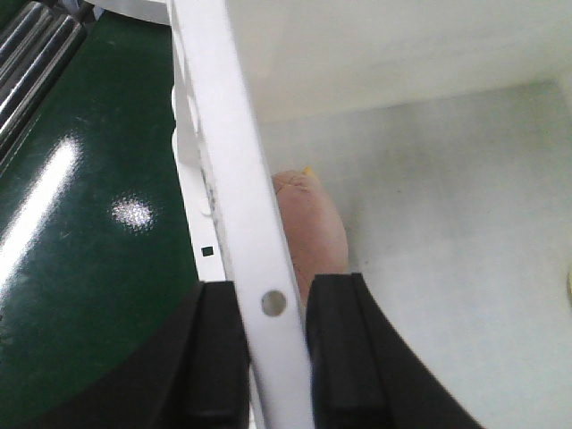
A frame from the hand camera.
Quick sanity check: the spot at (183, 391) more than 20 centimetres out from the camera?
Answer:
no
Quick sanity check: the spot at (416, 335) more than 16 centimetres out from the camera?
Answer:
yes
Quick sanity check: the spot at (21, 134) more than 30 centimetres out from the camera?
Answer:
yes
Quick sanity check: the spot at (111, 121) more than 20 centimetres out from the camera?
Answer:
yes
